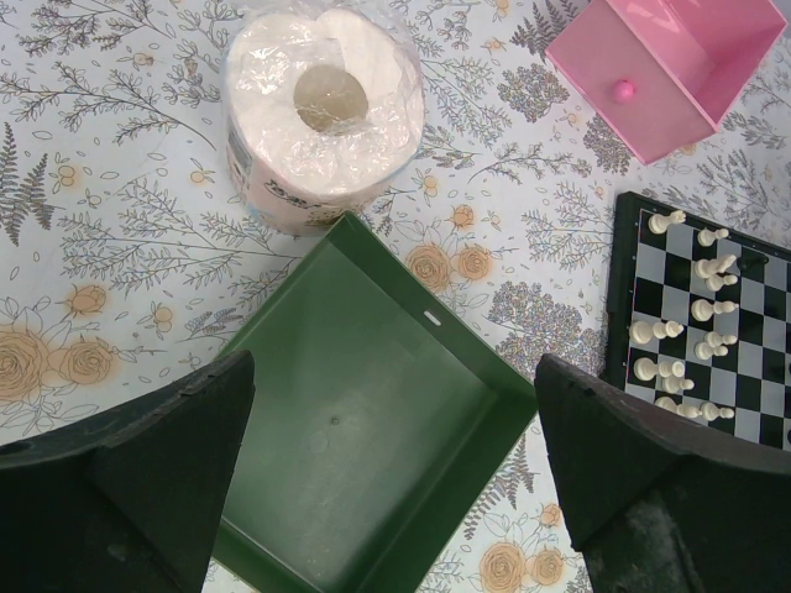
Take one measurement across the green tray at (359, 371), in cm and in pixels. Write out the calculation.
Actual span ≈ 19.7 cm
Edges: (230, 570), (455, 317)
Span in the image = √((455 - 230)² + (570 - 317)²) = 339 px
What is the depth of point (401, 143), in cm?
26.1
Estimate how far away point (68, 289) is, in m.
0.298
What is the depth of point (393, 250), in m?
0.371
